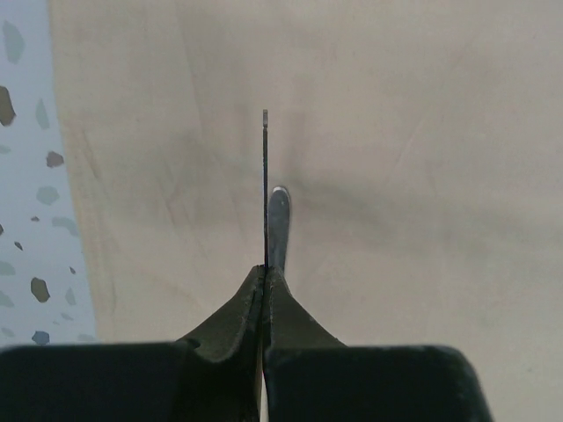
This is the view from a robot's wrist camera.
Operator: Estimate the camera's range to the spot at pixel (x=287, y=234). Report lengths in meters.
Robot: 0.188 m
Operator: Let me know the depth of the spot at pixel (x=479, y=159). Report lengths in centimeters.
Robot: 16.2 cm
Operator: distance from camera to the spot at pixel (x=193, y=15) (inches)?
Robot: 5.8 in
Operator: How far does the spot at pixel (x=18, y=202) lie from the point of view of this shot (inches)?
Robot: 7.7 in
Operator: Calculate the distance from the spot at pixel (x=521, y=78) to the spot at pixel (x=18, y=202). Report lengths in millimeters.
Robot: 267 mm
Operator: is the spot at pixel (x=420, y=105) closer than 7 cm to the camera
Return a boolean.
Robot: false
